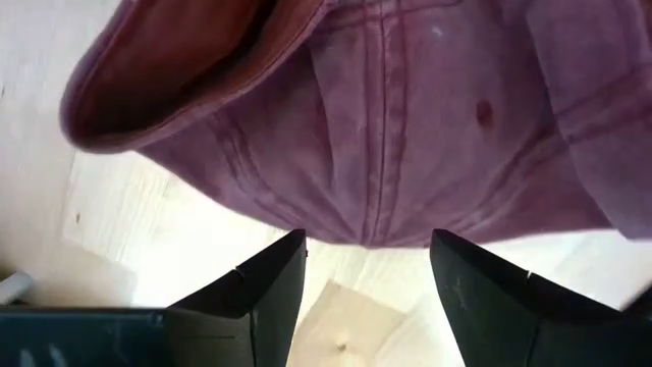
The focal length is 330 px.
how far forward must the claw go to be level with the cloth at (372, 120)
Use millimeters.
Roughly 38 mm.

what in-plane offset gets the end effector aligned with the cloth at (372, 120) in the wrist cam view
Use millimeters.
Correction is 7 mm to the right and 35 mm up.

